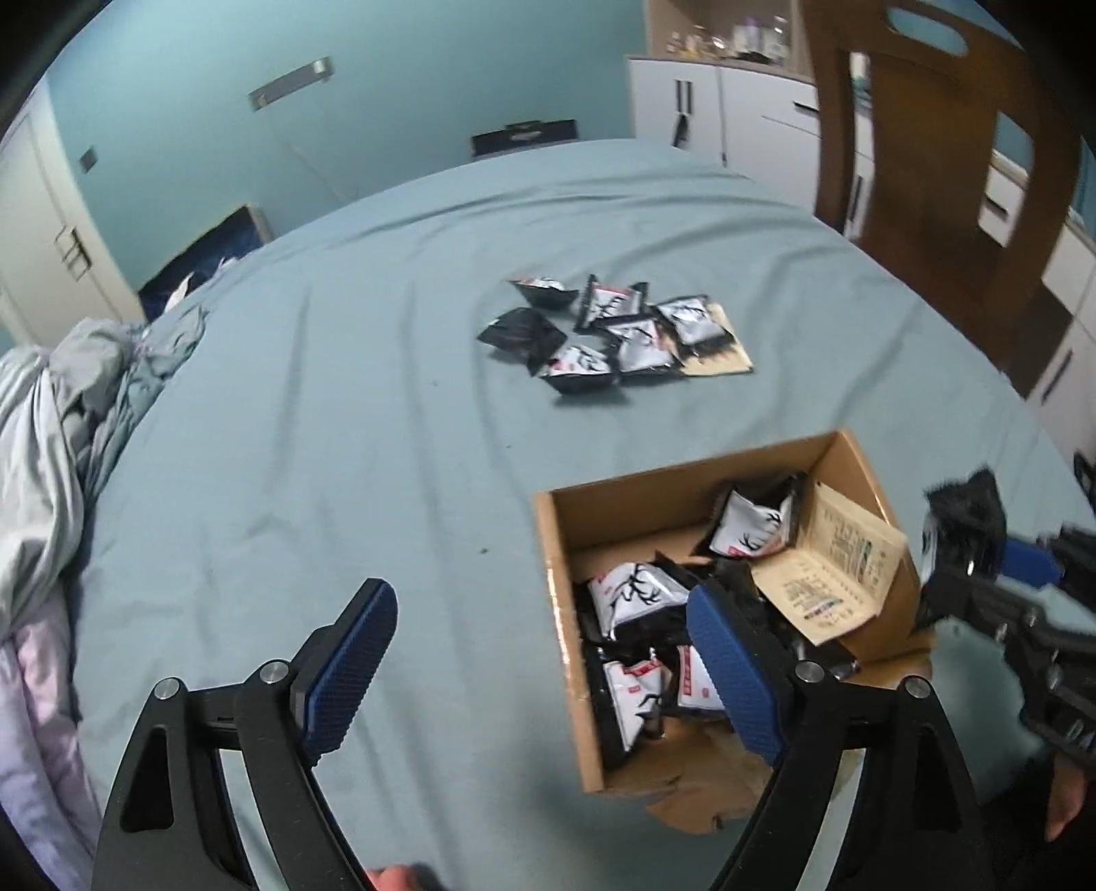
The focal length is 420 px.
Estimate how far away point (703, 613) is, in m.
0.10
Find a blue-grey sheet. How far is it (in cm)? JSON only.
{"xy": [340, 434], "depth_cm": 32.3}
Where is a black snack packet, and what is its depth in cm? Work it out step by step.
Position in the image: (522, 332)
Endpoints: (509, 352), (542, 315)
Size in pixels = √((542 - 509)² + (352 - 315)²) = 50 px
Real size ≈ 4.1 cm
Depth = focal length · real size / size in pixels = 420 · 4.1 / 50 = 34.4 cm
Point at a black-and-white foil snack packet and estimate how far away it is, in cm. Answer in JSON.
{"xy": [603, 304], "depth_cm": 33.4}
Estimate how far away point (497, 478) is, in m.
0.28
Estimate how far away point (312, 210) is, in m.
1.29
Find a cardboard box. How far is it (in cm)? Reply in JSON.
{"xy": [595, 527], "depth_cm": 22.6}
